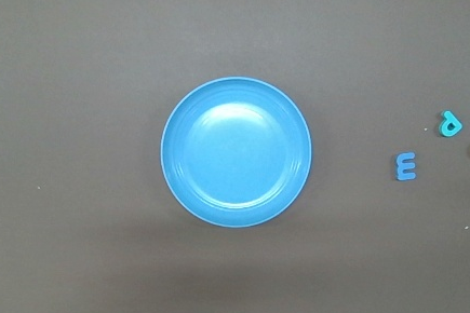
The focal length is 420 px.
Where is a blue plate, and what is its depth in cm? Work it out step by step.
Location: (236, 146)
Endpoints: (236, 77), (236, 227)
Apparent size = 227 - 77 = 150 px
Physical size ~ 19.6 cm
Depth = focal length * physical size / apparent size = 420 * 19.6 / 150 = 54.9 cm
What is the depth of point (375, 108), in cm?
55.6
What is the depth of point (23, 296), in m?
0.62
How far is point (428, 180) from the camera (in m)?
0.57
